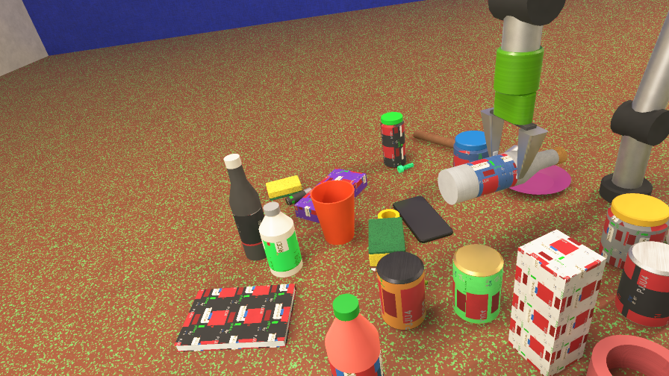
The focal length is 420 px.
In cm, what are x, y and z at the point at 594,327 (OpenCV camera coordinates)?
(39.6, 21.2, 64.6)

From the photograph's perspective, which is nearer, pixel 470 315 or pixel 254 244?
pixel 470 315

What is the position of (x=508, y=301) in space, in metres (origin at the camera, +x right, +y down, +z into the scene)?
(0.292, 0.191, 0.710)

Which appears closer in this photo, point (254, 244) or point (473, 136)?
point (254, 244)

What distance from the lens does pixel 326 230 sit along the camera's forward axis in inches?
34.90

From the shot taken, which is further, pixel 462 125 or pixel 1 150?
pixel 1 150

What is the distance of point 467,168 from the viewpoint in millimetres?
693

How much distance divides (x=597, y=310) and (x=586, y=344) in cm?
7.5

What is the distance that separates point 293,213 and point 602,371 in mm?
680

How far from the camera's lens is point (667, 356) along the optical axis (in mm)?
540

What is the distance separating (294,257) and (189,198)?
1.580ft

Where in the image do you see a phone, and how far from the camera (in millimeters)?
(422,219), 923 millimeters

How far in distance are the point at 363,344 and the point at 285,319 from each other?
0.863ft

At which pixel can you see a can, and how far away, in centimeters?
(477, 283), 63.2 centimeters

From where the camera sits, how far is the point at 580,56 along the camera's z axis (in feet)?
5.65

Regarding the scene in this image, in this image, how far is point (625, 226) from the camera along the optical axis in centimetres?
69.2

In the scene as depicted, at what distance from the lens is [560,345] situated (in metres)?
0.56

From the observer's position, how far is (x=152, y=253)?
97.1cm

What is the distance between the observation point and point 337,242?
89.8cm

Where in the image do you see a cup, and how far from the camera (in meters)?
(335, 212), 0.846 meters

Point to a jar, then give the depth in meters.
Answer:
(632, 225), 0.686 meters
